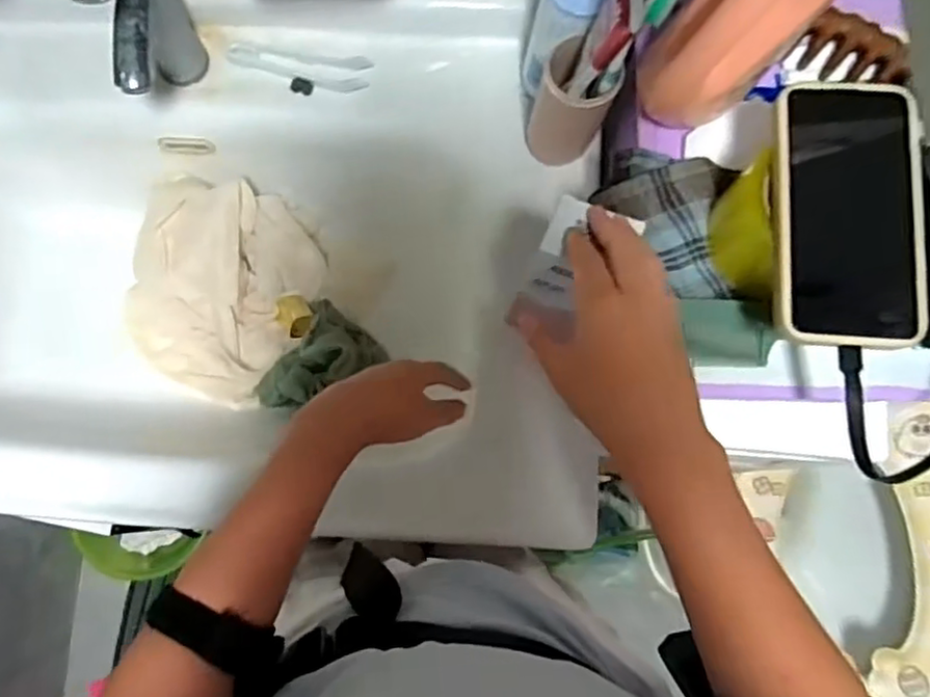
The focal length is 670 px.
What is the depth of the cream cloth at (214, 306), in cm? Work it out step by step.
Endpoints: (265, 192), (168, 379)
Actual size: about 21.8 cm
Apparent size = sqrt((265 - 168)^2 + (379 - 192)^2) = 211 px
Distance from the camera = focal length * actual size / apparent size = 670 * 21.8 / 211 = 69.2 cm
